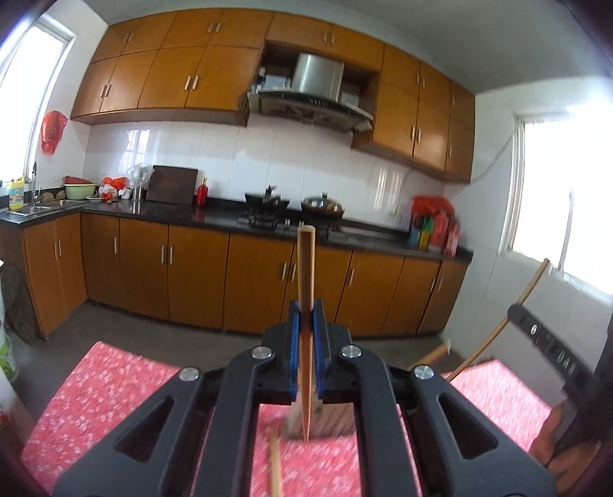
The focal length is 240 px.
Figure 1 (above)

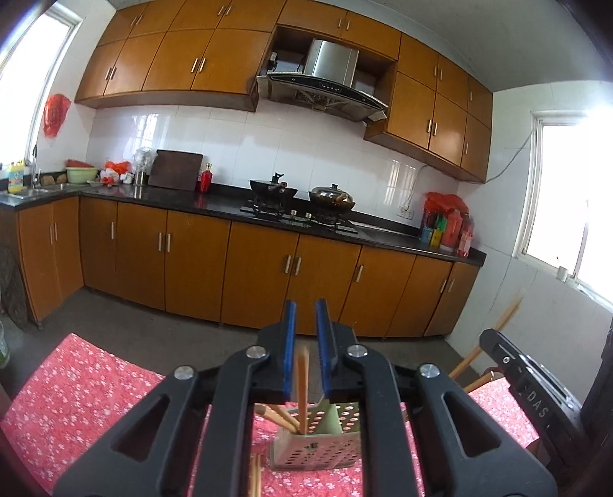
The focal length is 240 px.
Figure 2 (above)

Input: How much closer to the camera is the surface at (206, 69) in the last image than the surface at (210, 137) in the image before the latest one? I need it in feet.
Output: 1.9 ft.
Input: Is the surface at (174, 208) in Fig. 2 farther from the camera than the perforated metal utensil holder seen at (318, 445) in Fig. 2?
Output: Yes.
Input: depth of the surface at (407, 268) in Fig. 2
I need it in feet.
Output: Approx. 4.9 ft.
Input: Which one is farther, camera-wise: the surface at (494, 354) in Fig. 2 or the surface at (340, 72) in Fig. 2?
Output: The surface at (340, 72) in Fig. 2.
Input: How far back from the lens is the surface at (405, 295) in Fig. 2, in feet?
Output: Approx. 5.2 ft.
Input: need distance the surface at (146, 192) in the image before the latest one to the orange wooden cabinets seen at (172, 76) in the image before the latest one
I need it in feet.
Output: Approx. 3.2 ft.
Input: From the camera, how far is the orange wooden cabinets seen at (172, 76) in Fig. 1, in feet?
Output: Approx. 3.8 ft.
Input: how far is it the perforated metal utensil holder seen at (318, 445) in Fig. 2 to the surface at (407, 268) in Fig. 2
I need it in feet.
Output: Approx. 4.8 ft.
